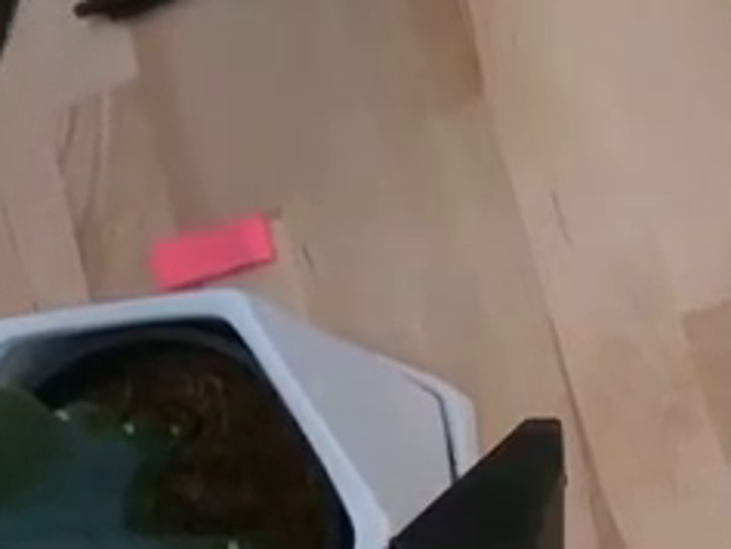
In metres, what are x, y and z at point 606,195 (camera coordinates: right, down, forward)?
(0.090, -0.030, 0.365)

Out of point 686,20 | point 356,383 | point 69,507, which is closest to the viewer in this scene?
point 69,507

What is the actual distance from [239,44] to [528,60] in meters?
0.12

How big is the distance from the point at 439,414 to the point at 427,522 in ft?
0.91

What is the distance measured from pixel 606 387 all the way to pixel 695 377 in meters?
0.03

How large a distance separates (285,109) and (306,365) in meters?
0.17

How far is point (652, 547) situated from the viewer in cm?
34.6

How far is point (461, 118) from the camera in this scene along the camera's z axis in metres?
0.39

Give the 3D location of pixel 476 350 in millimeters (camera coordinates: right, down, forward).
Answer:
(43, 29, 378)

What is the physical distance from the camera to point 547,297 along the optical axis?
37.0cm

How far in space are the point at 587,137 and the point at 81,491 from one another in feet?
0.76

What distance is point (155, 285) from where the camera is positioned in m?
0.43

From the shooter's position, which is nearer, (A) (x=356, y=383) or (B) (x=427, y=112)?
(A) (x=356, y=383)

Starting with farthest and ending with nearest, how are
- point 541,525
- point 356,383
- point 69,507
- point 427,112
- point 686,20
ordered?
1. point 427,112
2. point 686,20
3. point 356,383
4. point 69,507
5. point 541,525

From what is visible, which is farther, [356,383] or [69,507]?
[356,383]

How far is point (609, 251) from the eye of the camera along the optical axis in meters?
0.36

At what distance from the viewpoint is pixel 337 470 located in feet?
0.81

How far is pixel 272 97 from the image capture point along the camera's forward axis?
420mm

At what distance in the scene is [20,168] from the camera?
45.9 centimetres

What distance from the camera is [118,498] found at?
0.22 m

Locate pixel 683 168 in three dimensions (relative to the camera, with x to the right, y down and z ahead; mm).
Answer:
(117, -40, 356)

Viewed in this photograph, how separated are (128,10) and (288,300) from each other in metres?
0.14

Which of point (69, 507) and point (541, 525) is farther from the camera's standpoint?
point (69, 507)
